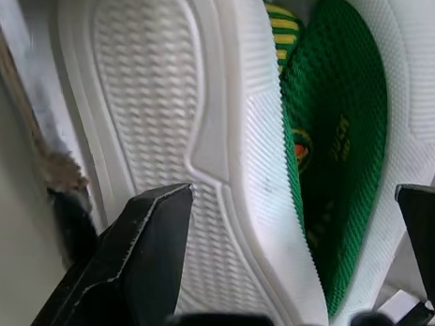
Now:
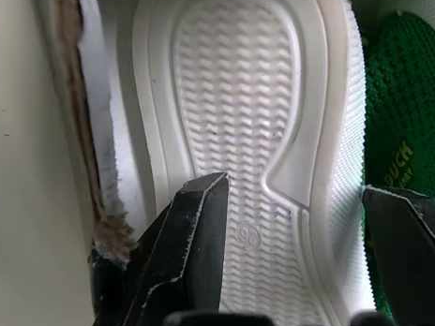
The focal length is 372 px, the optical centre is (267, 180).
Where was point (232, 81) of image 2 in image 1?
[146, 64]
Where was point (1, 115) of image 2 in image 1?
out of view
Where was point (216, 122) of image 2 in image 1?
[136, 104]
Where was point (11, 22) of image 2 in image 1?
out of view
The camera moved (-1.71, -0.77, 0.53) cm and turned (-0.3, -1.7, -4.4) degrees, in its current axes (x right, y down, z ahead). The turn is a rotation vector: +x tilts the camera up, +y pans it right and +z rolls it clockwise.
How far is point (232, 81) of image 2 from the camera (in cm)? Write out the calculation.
In image 1: (146, 64)
Lens distortion: small
Without the rotation = (146, 64) rotated by (0.3, 1.7, 4.4) degrees = (167, 54)
Parallax in x = 167 - 232 = -65 px
Pixels from centre = 167 - 267 = -100 px
Depth = (focal length * move right - pixels from centre * move ahead) / parallax = (372 * (-1.71) - (-100) * 0.53) / (-65) = (-636.12 - (-53)) / (-65) = -583.12 / (-65) = 9.0 cm
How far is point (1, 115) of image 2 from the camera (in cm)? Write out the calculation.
In image 1: out of view, so can't triangulate
Estimated depth ≈ 9.4 cm
